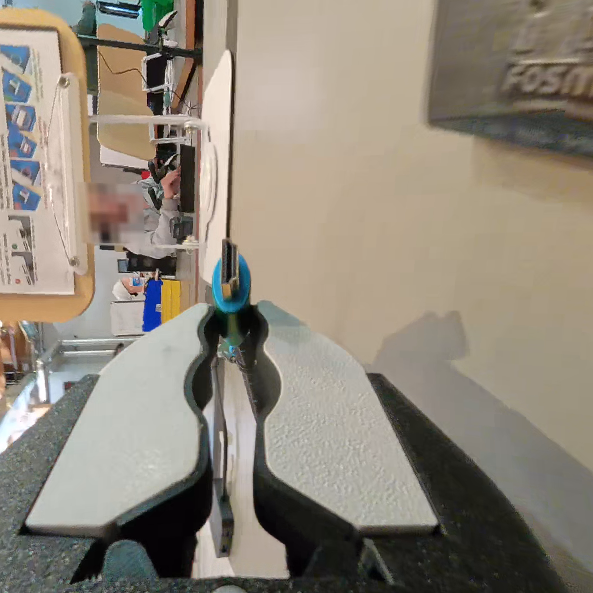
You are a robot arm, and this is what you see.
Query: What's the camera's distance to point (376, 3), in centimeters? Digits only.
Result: 17.8
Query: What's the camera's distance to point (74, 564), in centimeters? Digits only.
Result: 5.0
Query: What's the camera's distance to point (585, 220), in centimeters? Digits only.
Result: 10.0
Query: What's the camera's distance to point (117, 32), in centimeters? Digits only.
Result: 191.1
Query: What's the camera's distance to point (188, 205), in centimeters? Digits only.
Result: 163.2
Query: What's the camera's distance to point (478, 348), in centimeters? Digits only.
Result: 12.4
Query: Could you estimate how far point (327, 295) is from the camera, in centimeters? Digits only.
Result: 20.9
